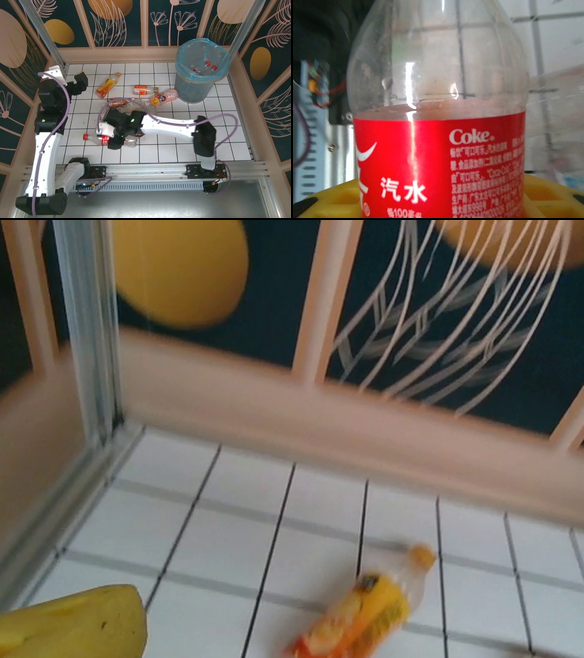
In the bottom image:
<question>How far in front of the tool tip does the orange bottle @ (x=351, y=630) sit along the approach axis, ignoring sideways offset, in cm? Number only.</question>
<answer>23</answer>
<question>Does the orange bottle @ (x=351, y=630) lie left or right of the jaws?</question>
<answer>left</answer>
